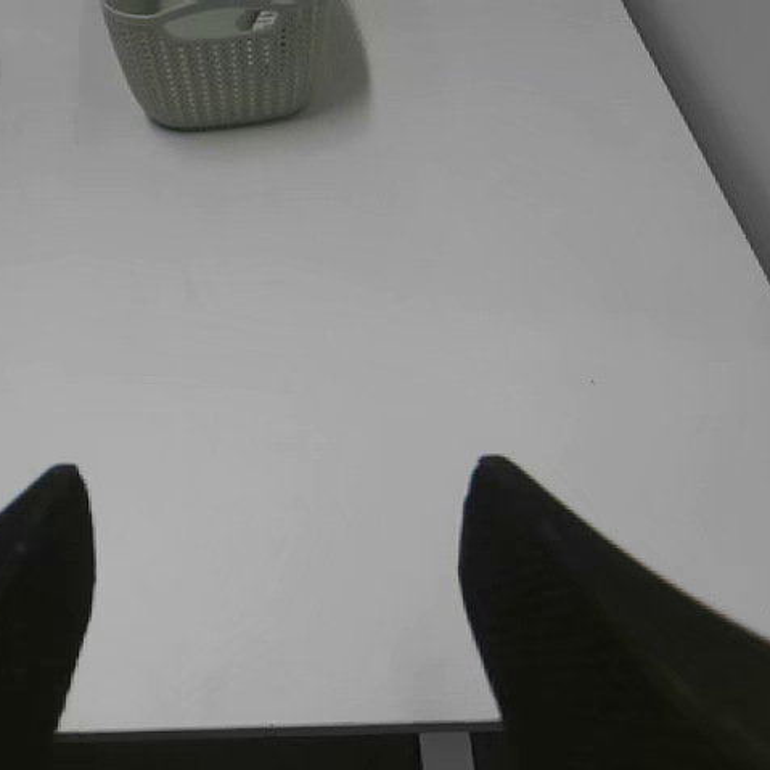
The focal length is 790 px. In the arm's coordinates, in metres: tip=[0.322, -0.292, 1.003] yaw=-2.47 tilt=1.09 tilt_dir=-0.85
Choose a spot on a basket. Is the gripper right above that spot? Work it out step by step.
Basket: pixel (222, 74)
Going straight down, the gripper lands: below the picture
Offset right in the picture ≈ -0.043 m
Offset up in the picture ≈ 0.392 m
Picture right, in the arm's axes = (cos(yaw), sin(yaw)) = (cos(-2.47), sin(-2.47)) = (-0.783, -0.622)
Picture up, in the arm's axes = (-sin(yaw), cos(yaw)) = (0.622, -0.783)
Move = offset right × picture right + offset up × picture up = -0.043 × (-0.783, -0.622) + 0.392 × (0.622, -0.783) = (0.277, -0.280) m
Goal = tip + move = (0.322, -0.292) + (0.277, -0.280) = (0.599, -0.572) m
Distance to move = √(0.277² + (-0.280)²) = 0.394 m
Lined up (within 0.02 m)? 0.394 ≥ 0.02, so no
